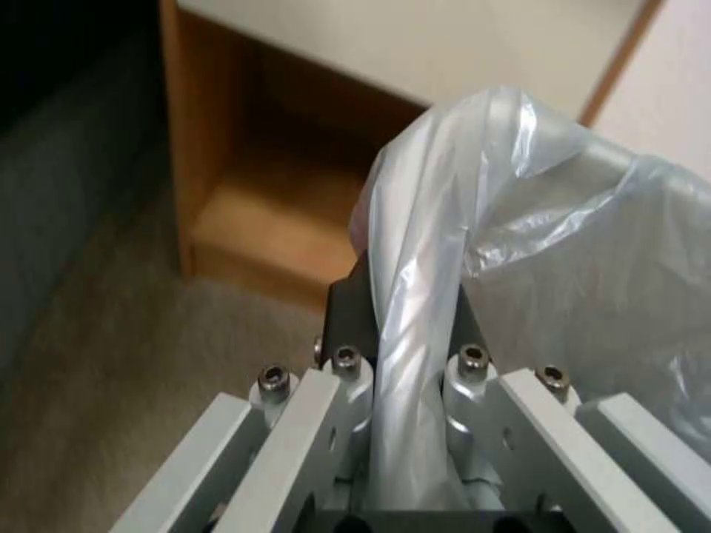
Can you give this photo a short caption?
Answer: Gripper holding a twisted clear plastic bag
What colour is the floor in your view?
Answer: Brownish beige
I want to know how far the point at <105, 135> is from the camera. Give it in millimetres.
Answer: Close to 476 mm.
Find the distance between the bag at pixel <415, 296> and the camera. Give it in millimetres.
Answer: It's about 103 mm away.
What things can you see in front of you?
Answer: Plastic bag, wooden furniture with an open compartment, floor, gripper fingers
